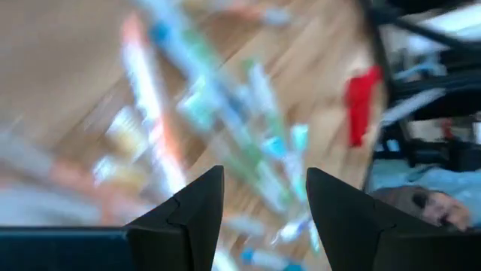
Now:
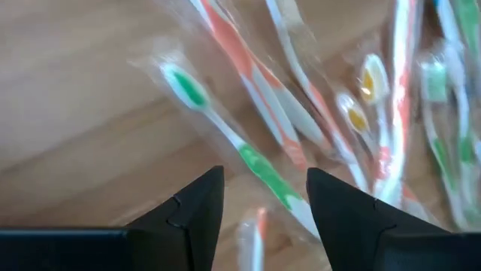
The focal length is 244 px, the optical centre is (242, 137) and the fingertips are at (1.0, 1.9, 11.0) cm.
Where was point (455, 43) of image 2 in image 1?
[203, 69]
